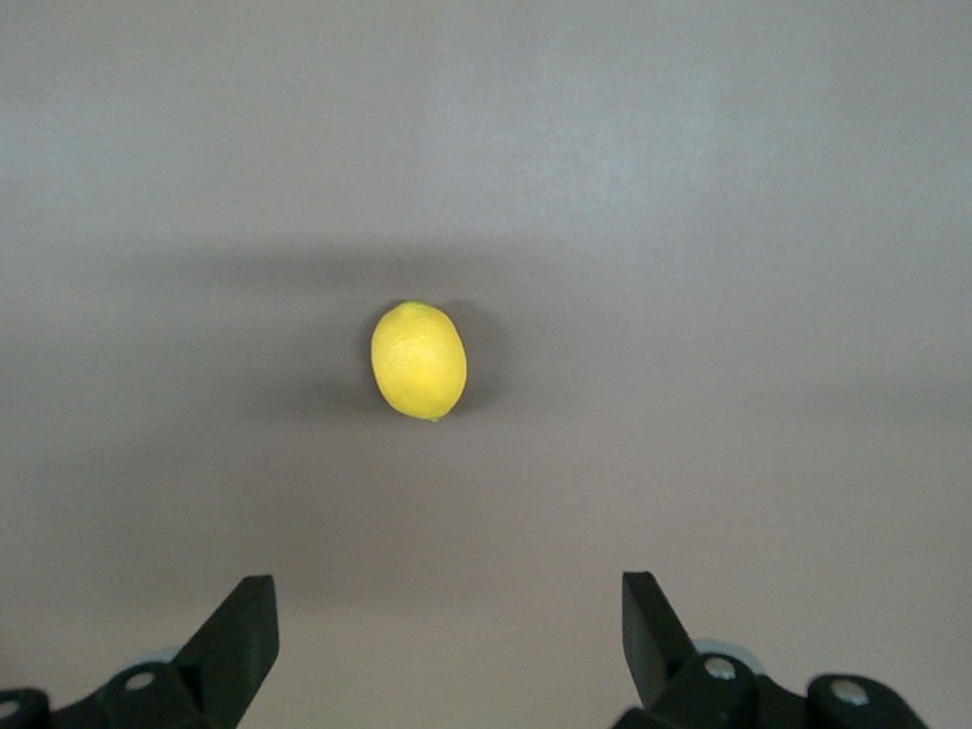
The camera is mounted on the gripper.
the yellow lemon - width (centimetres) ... 6.2
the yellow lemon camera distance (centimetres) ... 38.1
